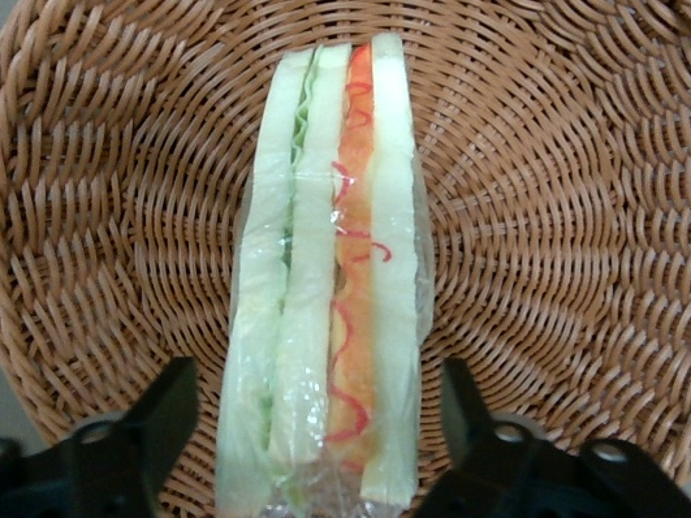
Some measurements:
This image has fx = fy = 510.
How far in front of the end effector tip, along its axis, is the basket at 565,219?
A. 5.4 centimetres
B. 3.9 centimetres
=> A. 5.4 centimetres
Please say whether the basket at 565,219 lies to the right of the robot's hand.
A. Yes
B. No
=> A. Yes
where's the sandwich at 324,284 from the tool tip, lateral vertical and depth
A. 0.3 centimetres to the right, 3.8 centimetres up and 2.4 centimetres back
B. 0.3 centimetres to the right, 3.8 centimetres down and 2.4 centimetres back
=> A. 0.3 centimetres to the right, 3.8 centimetres up and 2.4 centimetres back
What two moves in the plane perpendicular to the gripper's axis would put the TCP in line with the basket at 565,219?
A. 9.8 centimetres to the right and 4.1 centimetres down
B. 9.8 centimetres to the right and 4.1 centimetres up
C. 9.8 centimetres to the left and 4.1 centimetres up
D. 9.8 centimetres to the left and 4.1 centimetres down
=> B. 9.8 centimetres to the right and 4.1 centimetres up
